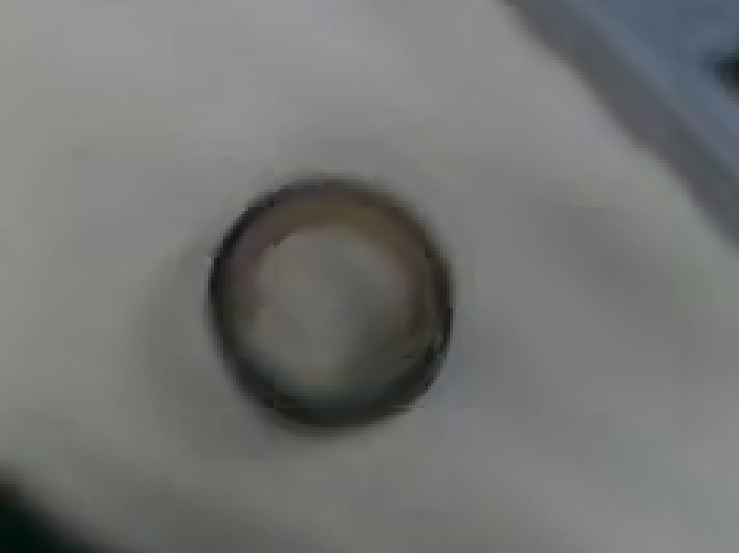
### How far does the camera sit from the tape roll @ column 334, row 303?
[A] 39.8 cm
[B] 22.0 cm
[B]

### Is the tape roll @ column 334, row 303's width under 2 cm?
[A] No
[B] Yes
[A]

